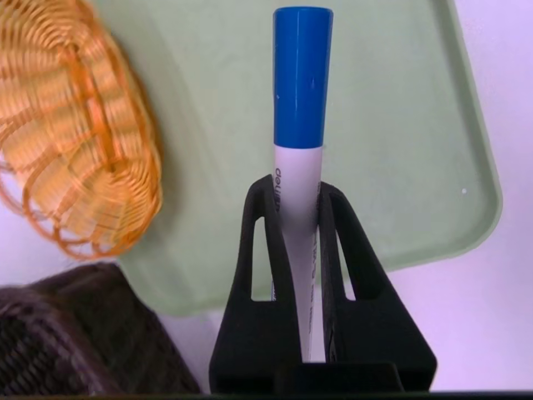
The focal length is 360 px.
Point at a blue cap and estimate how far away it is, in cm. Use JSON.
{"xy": [301, 23], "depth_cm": 9.5}
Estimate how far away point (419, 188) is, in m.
0.217
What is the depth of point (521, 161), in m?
0.201
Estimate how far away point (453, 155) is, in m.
0.206
